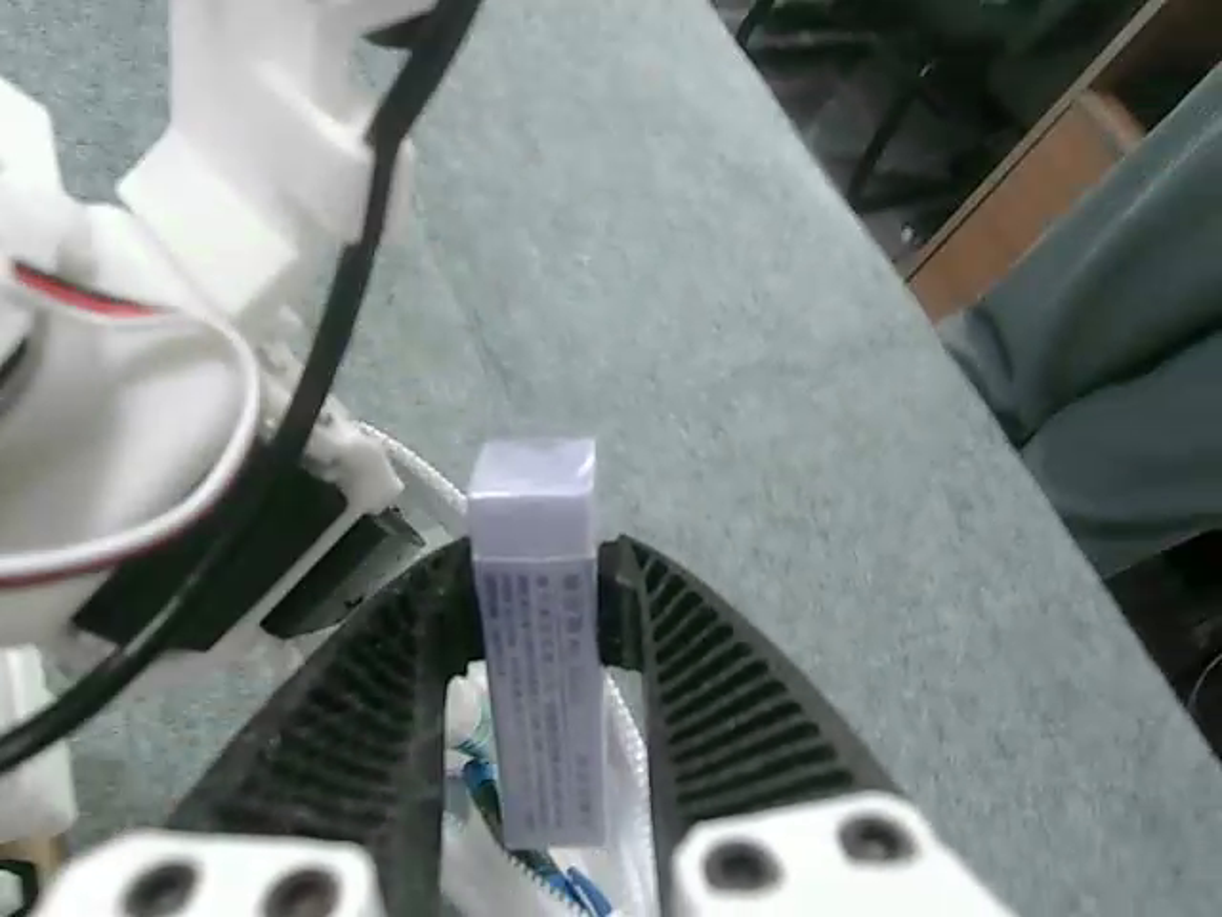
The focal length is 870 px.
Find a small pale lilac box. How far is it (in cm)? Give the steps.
Position in the image: (535, 650)
Endpoints: (483, 646), (595, 641)
Apparent size = √((595 − 483)² + (646 − 641)²) = 112 px
Actual size ≈ 1.7 cm
Depth = focal length × actual size / apparent size = 870 × 1.7 / 112 = 13.2 cm
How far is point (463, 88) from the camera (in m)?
0.51
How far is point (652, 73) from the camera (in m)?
0.58
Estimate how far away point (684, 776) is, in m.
0.09
